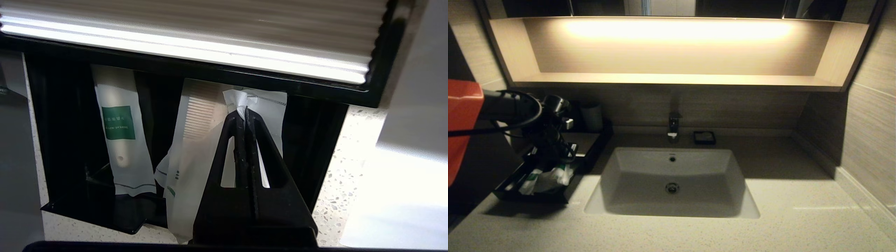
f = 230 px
What is the depth value of pixel (151,228)? (in centimeters)
=> 23.0 centimeters
What is the depth value of the long packet at (121,140)? (in centimeters)
=> 18.3 centimeters
What is the depth value of the small packet at (261,105)? (in centimeters)
=> 13.9 centimeters
What is the depth value of the comb packet at (195,140)? (in centimeters)
=> 16.4 centimeters
What is the depth value of pixel (115,40)? (in centimeters)
=> 12.8 centimeters
What is the depth value of pixel (367,136)? (in centimeters)
=> 17.8 centimeters
Tell me the distance from the camera to pixel (176,188). (in centimeters)
=> 18.2 centimeters
